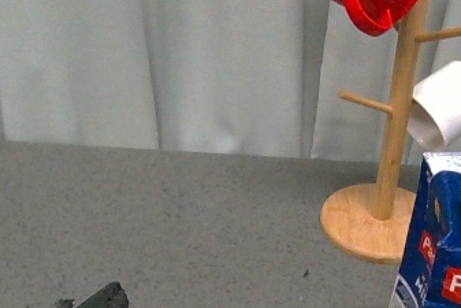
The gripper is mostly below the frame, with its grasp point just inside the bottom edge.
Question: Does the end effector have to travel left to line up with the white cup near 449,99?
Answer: no

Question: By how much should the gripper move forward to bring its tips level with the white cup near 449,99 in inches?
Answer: 16.1 inches

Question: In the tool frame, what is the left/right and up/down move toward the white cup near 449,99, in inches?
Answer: right: 5.1 inches / down: 4.1 inches

